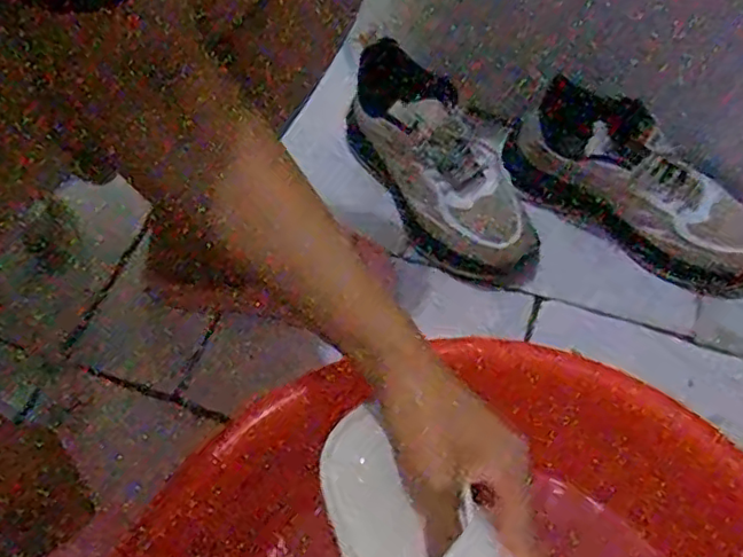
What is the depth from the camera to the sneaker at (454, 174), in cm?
67.8
